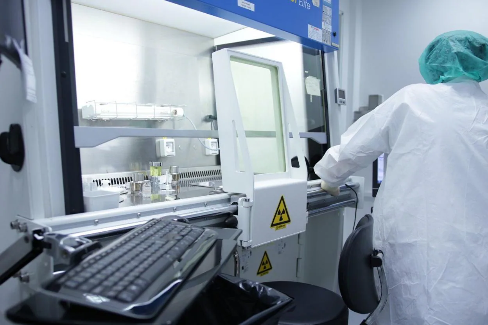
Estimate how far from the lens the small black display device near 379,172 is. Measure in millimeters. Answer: 2242 millimeters.
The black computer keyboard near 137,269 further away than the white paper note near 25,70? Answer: No.
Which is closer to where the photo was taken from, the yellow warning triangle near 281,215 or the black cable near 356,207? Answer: The yellow warning triangle.
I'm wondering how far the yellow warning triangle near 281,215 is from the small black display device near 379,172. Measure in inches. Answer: 44.2 inches.
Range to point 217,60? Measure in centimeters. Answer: 132.4 centimeters.
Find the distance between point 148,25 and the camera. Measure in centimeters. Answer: 176.8 centimeters.
